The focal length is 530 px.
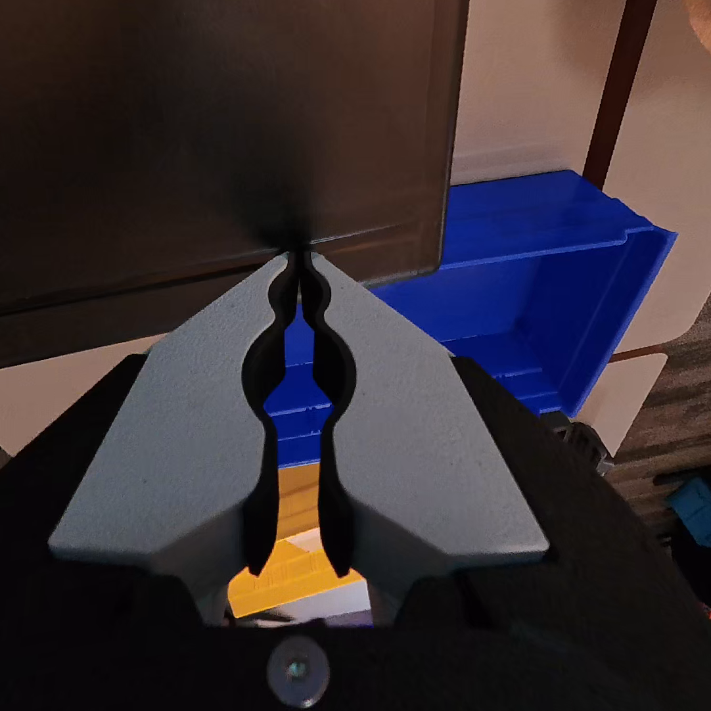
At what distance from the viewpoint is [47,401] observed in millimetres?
488

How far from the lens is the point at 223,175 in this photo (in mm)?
125

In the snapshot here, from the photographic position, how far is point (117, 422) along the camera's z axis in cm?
7.9

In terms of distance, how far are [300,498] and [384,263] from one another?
1.701ft

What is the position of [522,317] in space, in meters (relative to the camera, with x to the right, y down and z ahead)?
(0.160, -0.043, 0.545)

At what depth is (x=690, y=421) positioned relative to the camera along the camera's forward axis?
257.1 cm

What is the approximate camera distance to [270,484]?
0.241 ft

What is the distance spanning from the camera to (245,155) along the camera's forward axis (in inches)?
4.82

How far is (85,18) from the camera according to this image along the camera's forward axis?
9.1cm

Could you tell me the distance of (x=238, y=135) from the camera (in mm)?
118

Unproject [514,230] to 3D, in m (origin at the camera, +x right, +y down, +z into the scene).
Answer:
(0.103, -0.086, 0.358)

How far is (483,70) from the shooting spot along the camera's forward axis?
34.2cm

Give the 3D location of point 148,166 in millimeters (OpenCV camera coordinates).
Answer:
(-50, -46, 118)
